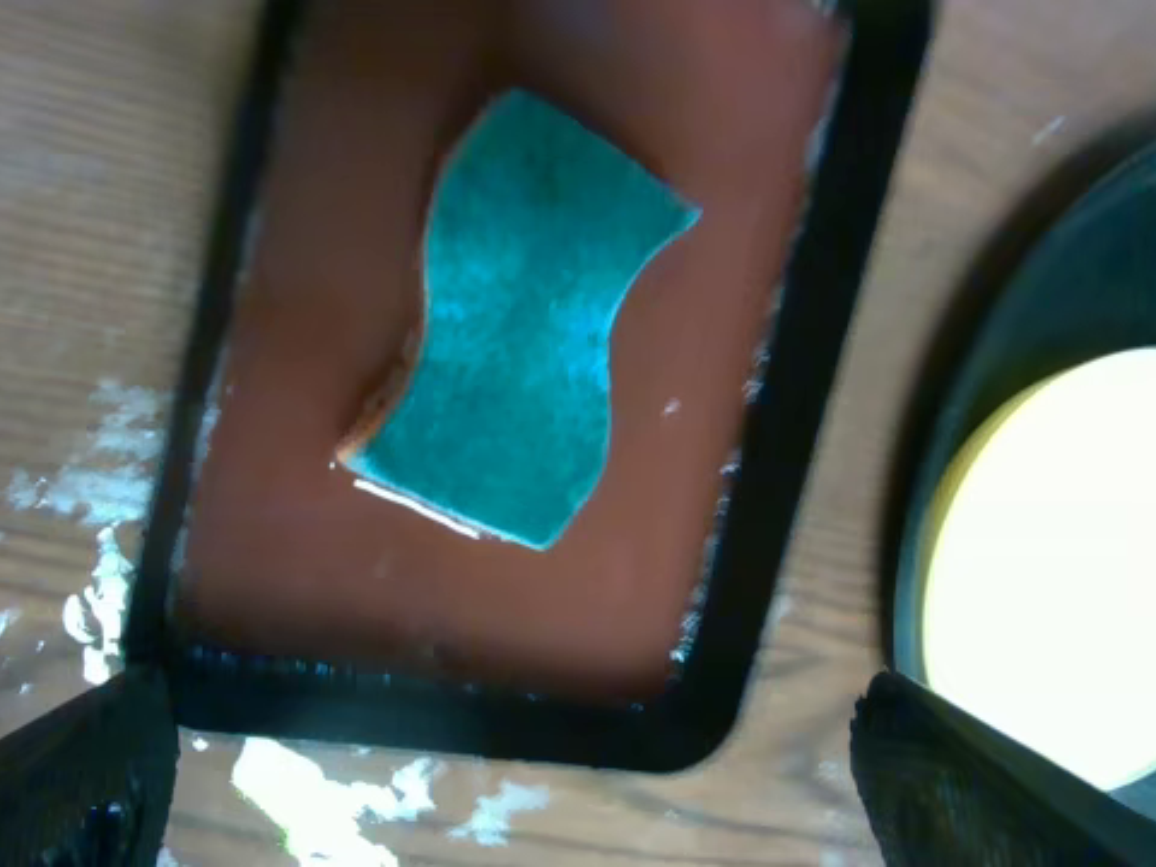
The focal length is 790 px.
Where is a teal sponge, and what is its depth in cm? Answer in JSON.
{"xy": [555, 215], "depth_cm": 22.3}
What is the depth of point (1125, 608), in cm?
34.5
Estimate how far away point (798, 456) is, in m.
0.26
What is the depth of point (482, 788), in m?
0.27
